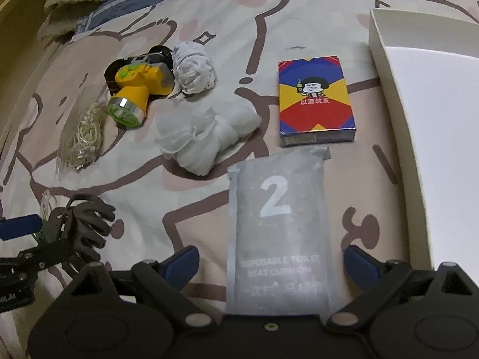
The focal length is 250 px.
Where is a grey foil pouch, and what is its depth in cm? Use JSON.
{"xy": [280, 264], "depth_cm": 14.3}
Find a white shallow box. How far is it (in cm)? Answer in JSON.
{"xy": [459, 83], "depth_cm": 19.2}
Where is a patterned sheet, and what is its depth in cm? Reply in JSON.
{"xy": [254, 18], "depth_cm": 27.5}
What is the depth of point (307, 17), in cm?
25.8
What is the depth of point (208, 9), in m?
0.304
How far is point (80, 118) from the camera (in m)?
0.238
